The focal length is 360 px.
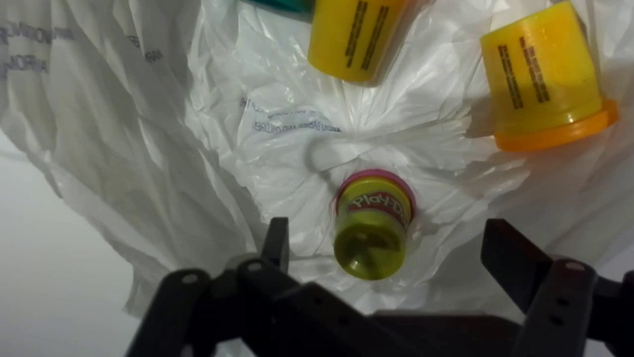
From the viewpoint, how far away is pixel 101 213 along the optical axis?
16.3cm

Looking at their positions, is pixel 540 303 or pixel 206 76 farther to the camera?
pixel 206 76

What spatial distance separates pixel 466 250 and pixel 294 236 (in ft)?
0.375

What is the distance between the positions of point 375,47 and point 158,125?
0.134m

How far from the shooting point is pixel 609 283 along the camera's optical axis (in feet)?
0.377

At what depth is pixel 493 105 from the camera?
0.181 m

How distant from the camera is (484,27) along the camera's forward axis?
0.186 meters

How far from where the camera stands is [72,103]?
175 mm

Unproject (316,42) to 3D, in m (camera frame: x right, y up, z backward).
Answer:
(-0.001, 0.067, -0.177)

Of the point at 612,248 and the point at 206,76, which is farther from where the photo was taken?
the point at 206,76

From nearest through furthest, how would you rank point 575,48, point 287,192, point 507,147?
1. point 575,48
2. point 507,147
3. point 287,192

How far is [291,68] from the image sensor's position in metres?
0.211

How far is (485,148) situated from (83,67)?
21.6cm

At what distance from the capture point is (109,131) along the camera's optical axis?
19.3 cm

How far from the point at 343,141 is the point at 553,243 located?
0.120m

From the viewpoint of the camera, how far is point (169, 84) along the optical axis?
222 millimetres

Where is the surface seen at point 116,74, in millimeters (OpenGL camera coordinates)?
(-110, 58, -198)

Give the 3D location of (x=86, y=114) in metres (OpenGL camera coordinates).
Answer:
(-0.117, 0.033, -0.183)

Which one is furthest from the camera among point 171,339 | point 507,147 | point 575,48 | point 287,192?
point 287,192

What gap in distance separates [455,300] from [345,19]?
163 millimetres

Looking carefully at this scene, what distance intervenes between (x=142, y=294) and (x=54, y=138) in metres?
0.080

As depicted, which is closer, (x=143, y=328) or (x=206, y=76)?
(x=143, y=328)

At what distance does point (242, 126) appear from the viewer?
22.9 centimetres
